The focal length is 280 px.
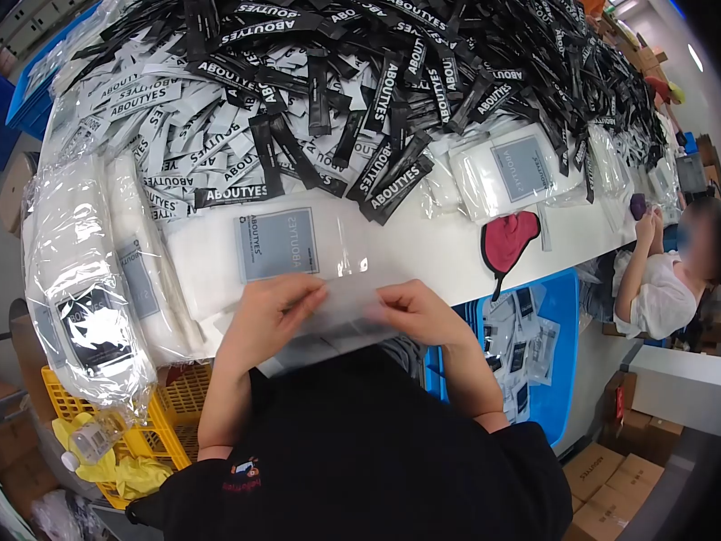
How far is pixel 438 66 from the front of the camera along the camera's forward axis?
0.979ft

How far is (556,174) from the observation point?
0.347 meters

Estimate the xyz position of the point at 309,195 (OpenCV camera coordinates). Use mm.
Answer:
(-68, -102, 360)

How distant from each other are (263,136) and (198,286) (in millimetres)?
207

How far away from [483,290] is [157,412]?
624 mm

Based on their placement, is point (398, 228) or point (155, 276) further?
point (398, 228)

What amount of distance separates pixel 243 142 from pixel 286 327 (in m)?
0.225

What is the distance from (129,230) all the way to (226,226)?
13.3cm

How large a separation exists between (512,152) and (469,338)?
0.911 ft

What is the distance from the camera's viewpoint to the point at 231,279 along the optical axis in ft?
1.079

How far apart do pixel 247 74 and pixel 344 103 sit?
125 millimetres

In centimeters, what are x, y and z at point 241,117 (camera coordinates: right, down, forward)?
(-14.0, -18.4, 27.3)

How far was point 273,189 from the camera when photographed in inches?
13.57

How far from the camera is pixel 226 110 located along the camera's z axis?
10.54 inches

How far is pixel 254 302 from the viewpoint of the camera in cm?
23.0

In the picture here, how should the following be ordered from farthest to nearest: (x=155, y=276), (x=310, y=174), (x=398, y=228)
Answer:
(x=398, y=228) → (x=310, y=174) → (x=155, y=276)

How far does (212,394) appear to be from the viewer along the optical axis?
0.253m

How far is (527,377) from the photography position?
82.0cm

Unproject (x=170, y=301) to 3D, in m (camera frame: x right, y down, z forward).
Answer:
(-0.238, 0.039, 0.288)

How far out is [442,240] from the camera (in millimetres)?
410

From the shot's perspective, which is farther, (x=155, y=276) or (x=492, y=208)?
(x=492, y=208)

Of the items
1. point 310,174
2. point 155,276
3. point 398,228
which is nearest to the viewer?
point 155,276
